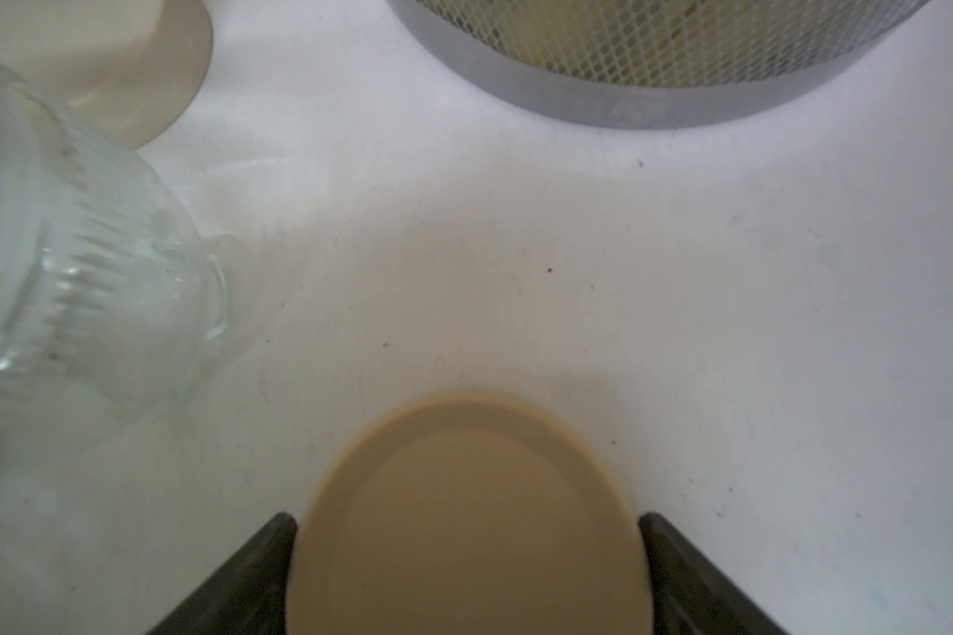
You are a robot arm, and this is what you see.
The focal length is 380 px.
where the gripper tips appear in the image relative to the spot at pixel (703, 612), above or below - above
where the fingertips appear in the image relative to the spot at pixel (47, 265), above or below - below
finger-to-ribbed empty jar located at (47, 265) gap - 9.9 centimeters
